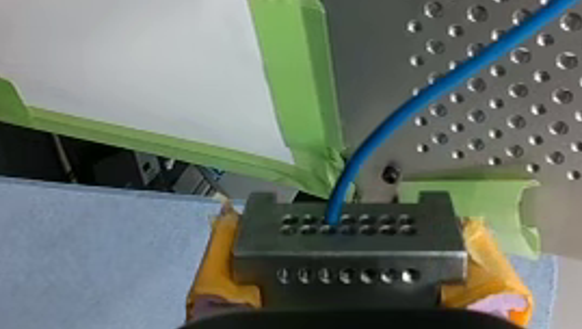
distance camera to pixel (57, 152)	0.89 m
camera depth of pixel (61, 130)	0.54 m
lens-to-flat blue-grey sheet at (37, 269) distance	0.55 m
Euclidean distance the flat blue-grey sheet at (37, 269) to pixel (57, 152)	0.37 m
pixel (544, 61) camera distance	0.29 m
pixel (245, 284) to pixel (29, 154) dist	0.81 m
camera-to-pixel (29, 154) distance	0.86 m
